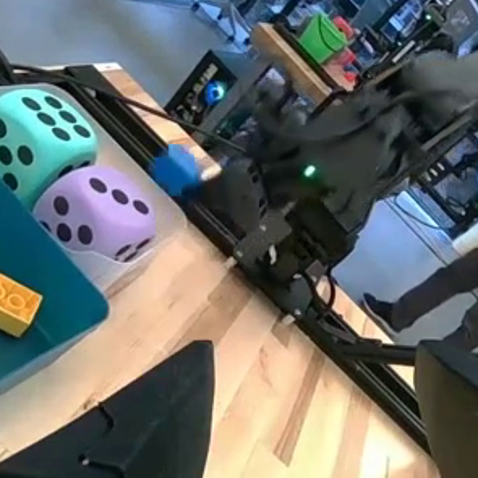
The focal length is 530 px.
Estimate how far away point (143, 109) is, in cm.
77.2
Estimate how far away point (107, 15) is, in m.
3.214
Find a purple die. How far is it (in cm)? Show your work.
Position in the image: (94, 209)
Endpoints: (62, 178), (136, 253)
Span in the image = sqrt((136 - 62)^2 + (253 - 178)^2) = 105 px
True span: about 9.1 cm
Depth = focal length * true span / span in the image = 530 * 9.1 / 105 = 45.9 cm
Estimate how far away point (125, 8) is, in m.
3.467
